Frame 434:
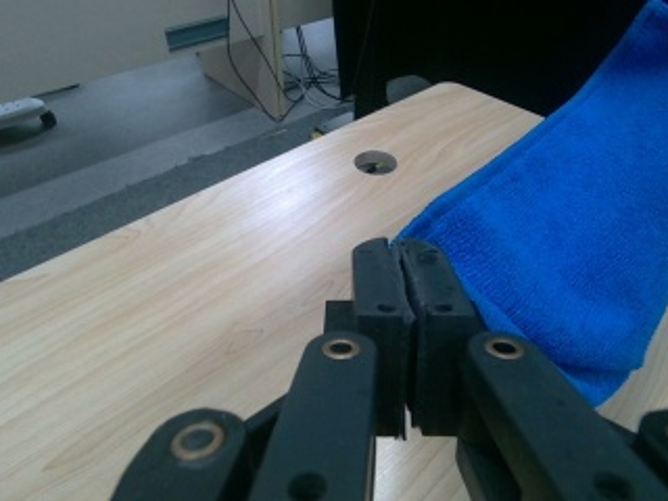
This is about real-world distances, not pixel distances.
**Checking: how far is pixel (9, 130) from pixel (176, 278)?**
roughly 1.73 m

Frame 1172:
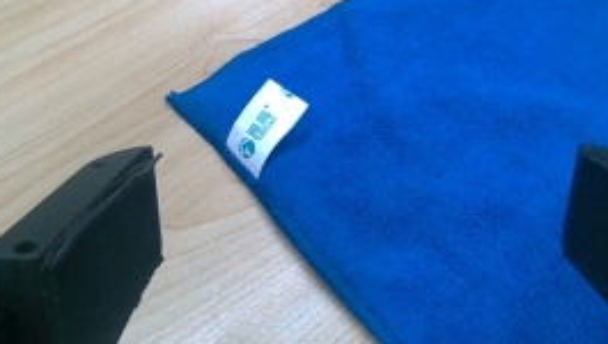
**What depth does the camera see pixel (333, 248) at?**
roughly 0.19 m

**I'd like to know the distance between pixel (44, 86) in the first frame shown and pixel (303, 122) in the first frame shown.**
roughly 0.85 m

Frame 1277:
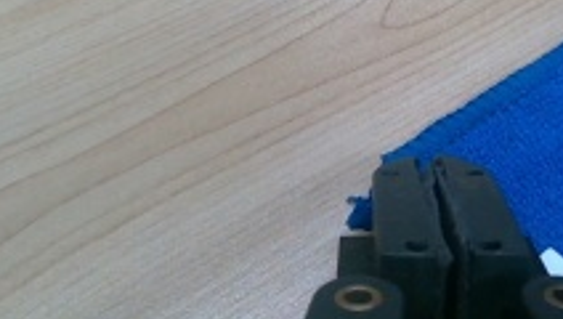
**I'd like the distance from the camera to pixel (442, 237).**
roughly 0.08 m

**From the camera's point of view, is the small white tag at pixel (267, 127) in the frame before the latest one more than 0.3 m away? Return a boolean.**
false

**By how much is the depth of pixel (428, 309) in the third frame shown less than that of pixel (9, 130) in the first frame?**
1.61 m

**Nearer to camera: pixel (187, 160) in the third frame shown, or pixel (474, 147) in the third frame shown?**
pixel (474, 147) in the third frame shown

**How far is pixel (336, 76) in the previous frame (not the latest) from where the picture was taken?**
roughly 0.22 m

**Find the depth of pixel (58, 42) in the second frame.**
roughly 0.23 m

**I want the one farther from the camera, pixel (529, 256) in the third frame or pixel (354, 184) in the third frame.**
pixel (354, 184) in the third frame

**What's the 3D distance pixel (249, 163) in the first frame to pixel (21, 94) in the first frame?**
roughly 0.64 m

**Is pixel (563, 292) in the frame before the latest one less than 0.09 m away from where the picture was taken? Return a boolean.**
false

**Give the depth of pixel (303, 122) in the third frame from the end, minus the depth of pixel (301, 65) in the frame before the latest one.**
1.54 m

